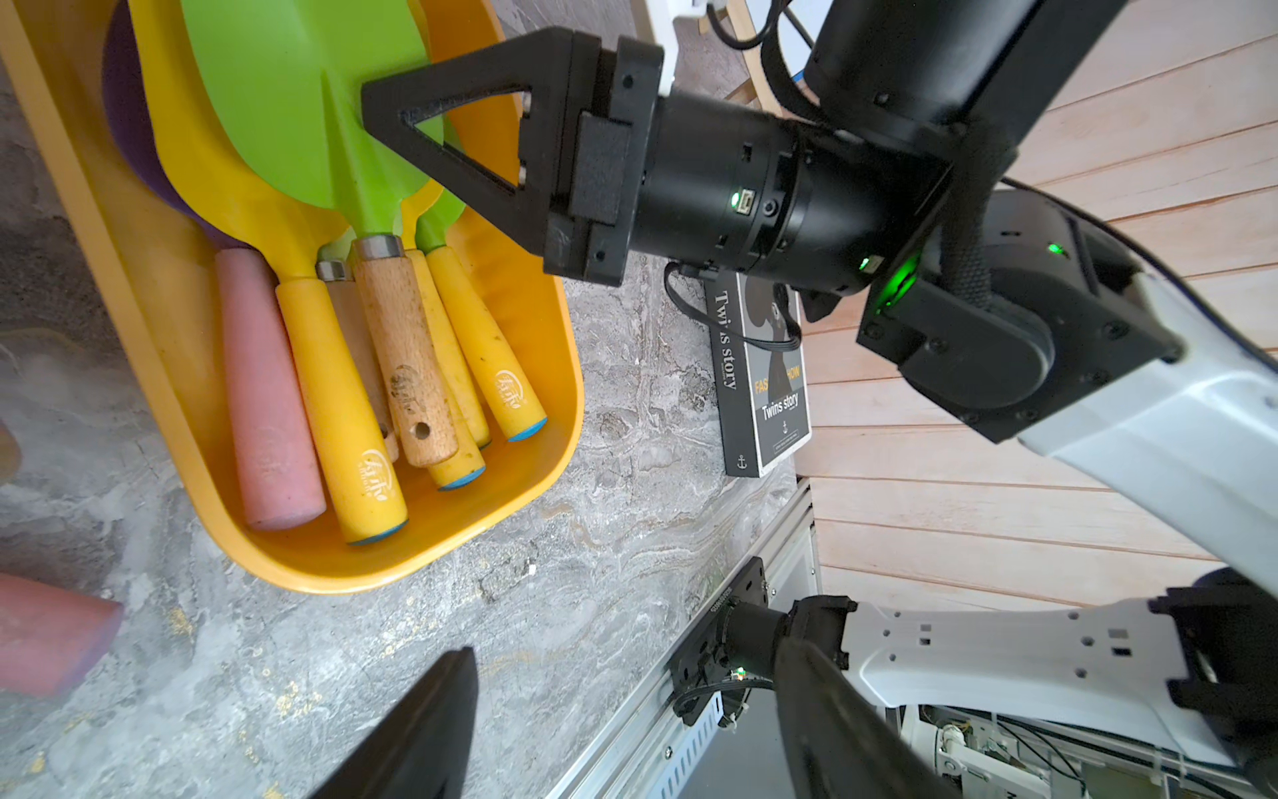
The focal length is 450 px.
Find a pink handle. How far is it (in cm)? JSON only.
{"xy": [281, 489], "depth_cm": 16.3}
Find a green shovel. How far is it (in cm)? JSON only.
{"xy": [286, 56], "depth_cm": 14.5}
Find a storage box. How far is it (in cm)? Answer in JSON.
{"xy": [148, 254], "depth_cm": 16.5}
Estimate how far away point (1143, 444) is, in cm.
15.6
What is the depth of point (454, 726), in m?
0.081
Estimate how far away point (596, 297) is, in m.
0.352
